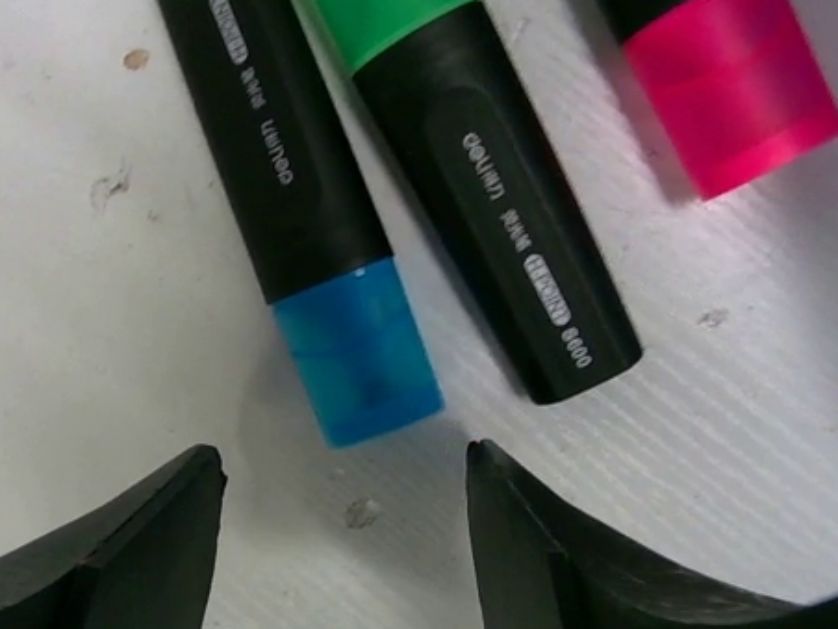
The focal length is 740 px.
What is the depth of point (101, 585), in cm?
8.4
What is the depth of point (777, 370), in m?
0.145
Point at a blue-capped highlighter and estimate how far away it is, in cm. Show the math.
Location: (310, 223)
Edges: (229, 196), (350, 151)
Span in pixels = sqrt((350 - 229)^2 + (196 - 151)^2) = 129 px
True span: about 2.6 cm
Depth = focal length * true span / span in pixels = 740 * 2.6 / 129 = 14.9 cm
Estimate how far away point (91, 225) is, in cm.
16.2
